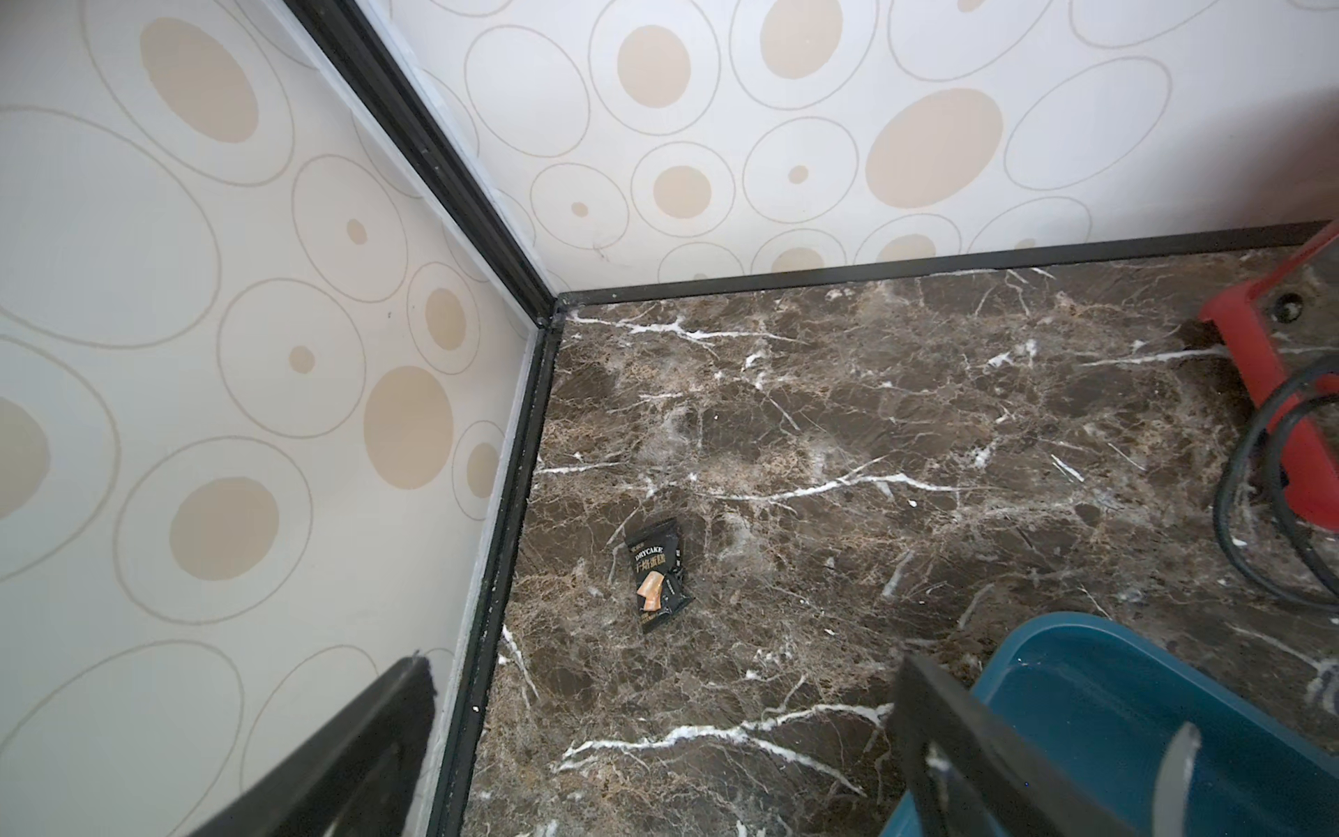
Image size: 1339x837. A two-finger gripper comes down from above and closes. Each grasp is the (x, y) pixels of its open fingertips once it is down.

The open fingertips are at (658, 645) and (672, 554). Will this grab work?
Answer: No

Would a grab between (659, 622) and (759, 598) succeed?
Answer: No

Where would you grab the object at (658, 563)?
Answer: [[628, 585], [695, 561]]

